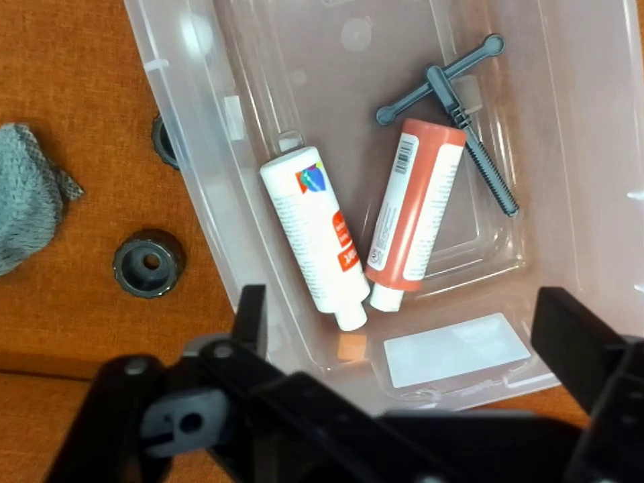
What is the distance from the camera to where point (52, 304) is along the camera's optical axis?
48.5 cm

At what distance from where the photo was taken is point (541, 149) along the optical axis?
1.306 ft

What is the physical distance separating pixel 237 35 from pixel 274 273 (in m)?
0.20

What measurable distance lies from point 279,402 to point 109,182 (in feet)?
1.36

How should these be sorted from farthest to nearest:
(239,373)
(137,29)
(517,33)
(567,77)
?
(517,33) > (567,77) > (137,29) > (239,373)

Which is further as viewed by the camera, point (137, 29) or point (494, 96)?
point (494, 96)

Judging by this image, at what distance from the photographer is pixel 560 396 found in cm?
53.1

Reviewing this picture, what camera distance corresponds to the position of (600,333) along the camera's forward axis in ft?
0.42

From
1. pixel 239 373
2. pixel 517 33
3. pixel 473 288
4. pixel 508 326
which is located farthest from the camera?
pixel 473 288

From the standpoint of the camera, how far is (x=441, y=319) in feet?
1.52

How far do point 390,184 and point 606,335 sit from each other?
0.30 m

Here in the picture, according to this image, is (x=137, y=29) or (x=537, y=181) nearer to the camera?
(x=137, y=29)

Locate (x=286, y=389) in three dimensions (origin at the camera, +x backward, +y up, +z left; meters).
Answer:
(-0.093, -0.028, 0.007)

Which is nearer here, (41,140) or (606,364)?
(606,364)

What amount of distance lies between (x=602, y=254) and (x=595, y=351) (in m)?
0.27

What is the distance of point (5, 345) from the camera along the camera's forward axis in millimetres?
498

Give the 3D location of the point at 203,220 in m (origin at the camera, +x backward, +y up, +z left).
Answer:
(-0.324, 0.014, 0.079)

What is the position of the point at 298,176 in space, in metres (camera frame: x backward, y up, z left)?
(-0.394, 0.052, 0.019)

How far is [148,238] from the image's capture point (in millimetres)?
442

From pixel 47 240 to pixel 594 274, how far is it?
463 millimetres

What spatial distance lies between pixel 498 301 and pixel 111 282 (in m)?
0.37

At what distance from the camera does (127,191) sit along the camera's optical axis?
17.86 inches

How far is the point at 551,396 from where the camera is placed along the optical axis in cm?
53.1
